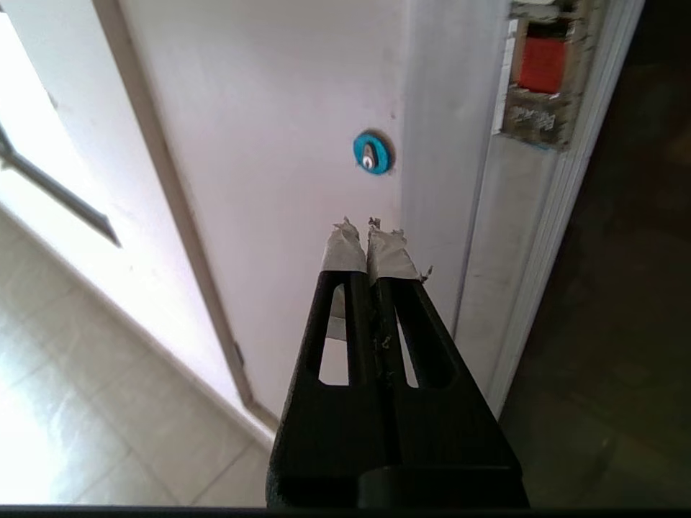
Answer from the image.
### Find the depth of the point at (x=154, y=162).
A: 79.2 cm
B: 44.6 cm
A

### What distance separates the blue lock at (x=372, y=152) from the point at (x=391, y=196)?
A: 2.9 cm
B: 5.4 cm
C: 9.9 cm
B

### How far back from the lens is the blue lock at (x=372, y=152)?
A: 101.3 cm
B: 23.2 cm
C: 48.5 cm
C

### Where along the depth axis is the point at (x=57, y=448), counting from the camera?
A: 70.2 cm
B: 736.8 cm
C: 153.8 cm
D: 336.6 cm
C

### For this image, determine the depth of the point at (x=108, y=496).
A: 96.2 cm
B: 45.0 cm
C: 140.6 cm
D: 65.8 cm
C

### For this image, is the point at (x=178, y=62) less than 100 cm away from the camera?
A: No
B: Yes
B

